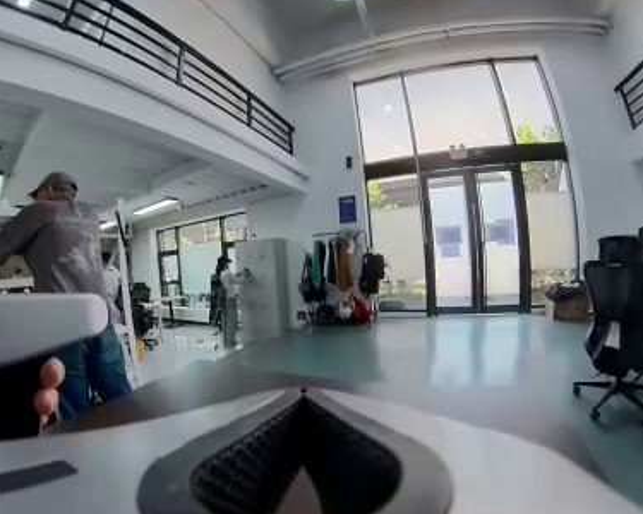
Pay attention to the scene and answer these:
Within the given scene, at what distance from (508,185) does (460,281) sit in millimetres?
1732

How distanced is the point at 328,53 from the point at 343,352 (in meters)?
4.669

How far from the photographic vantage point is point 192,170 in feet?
9.856

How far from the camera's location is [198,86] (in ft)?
8.278

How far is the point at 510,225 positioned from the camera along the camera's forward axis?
3.621 metres

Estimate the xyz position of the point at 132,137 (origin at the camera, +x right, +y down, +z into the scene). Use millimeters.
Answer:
(-2015, -1306, 2241)

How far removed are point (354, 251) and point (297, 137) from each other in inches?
92.45

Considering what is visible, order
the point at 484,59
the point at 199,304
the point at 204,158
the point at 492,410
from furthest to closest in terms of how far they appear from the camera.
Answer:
the point at 199,304 → the point at 484,59 → the point at 204,158 → the point at 492,410

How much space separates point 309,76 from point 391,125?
6.127ft

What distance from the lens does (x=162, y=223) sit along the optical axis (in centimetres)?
562.3

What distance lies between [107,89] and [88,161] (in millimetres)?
1584

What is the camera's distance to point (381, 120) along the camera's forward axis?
421.5cm

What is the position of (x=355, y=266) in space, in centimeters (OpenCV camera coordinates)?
(53.7, 14.8, 400.9)

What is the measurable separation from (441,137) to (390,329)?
126.14 inches

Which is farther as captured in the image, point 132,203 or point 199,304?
point 199,304

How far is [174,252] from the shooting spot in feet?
18.754

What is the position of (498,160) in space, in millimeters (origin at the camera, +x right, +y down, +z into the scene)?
(2839, -1549, 3599)

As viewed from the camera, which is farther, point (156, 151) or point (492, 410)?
point (156, 151)

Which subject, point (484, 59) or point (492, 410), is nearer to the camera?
point (492, 410)

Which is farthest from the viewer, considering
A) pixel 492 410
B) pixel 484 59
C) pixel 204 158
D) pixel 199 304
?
pixel 199 304

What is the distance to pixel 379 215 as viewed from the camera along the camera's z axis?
4324 mm

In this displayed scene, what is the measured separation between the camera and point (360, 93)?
14.131ft

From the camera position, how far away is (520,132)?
342.1 centimetres
